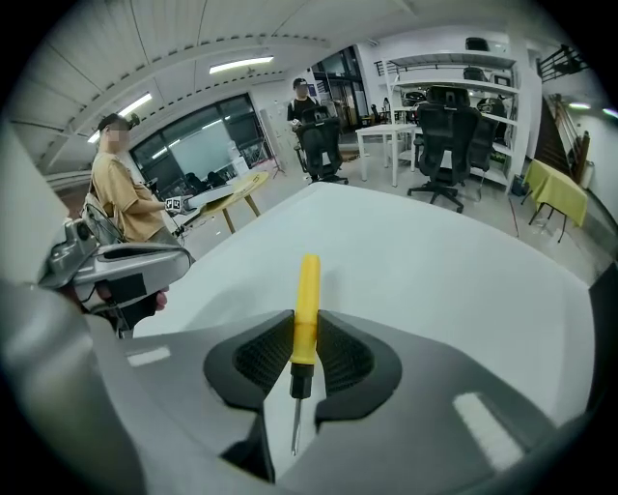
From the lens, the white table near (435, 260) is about 142 mm away.
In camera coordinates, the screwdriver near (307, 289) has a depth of 115 mm.
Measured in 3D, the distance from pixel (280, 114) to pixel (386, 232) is 4708 mm.
